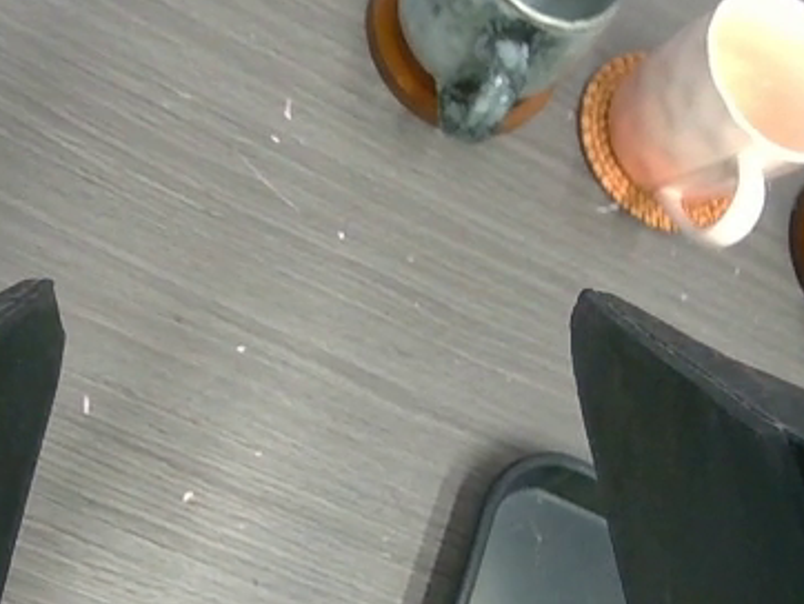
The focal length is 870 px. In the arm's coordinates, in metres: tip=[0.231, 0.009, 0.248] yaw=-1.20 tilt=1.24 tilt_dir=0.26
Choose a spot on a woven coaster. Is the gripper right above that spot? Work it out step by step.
Woven coaster: pixel (625, 194)
Where the gripper would land: (137, 421)
Gap right in the image ≈ 0.246 m
Gap up in the image ≈ 0.128 m
Image right, in the arm's axes = (cos(yaw), sin(yaw)) = (cos(-1.20), sin(-1.20)) = (0.362, -0.932)
Image up, in the arm's axes = (-sin(yaw), cos(yaw)) = (0.932, 0.362)
Move = gap right * image right + gap up * image up = 0.246 * (0.362, -0.932) + 0.128 * (0.932, 0.362) = (0.208, -0.183) m
New position = tip + move = (0.231, 0.009) + (0.208, -0.183) = (0.439, -0.174) m
Length of the move = sqrt(0.208^2 + (-0.183)^2) = 0.277 m
Lined up (within 0.02 m)? 0.277 >= 0.02, so no
